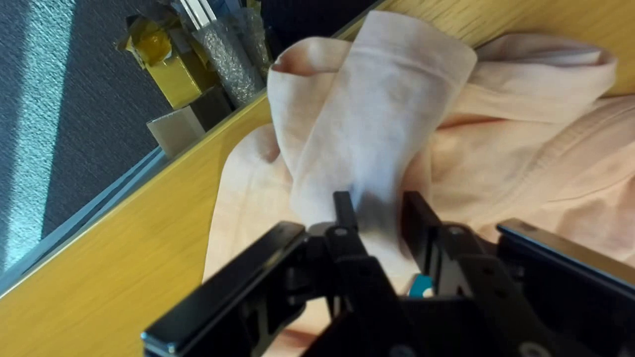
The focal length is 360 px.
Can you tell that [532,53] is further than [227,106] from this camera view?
No

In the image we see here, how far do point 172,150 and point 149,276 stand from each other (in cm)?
32.3

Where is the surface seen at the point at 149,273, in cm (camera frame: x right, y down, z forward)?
(-12.7, 7.3, 27.7)

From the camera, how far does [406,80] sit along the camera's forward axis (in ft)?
0.546

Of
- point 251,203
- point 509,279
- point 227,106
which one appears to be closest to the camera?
point 509,279

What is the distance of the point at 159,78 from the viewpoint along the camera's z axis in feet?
2.004

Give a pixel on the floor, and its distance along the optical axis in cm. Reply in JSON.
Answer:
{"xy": [108, 118], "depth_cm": 102.9}

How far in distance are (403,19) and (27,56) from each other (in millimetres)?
1162

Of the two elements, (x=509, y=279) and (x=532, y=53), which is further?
(x=532, y=53)

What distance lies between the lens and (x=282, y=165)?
210 mm

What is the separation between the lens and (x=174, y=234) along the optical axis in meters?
0.261

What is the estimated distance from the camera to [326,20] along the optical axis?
884 mm

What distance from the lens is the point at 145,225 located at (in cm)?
25.9

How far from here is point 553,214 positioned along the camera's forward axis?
0.689 feet

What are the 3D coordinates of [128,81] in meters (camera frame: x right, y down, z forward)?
(-0.505, -0.261, 0.976)

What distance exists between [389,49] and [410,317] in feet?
0.411

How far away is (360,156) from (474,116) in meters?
0.069

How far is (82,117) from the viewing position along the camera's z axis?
103.3 centimetres
